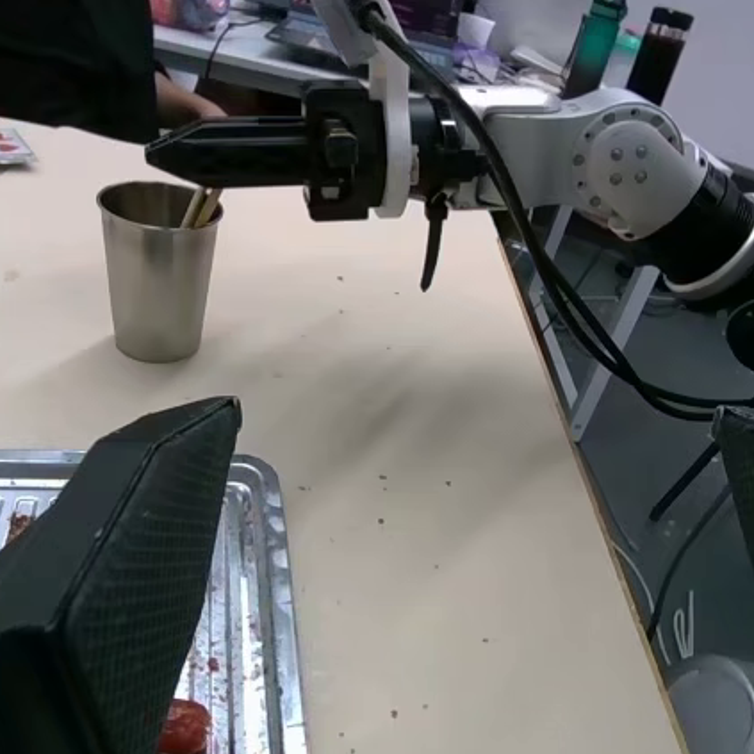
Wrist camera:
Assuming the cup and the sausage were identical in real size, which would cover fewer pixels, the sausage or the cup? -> The cup
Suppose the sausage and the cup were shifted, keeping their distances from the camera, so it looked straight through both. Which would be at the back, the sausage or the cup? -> The cup
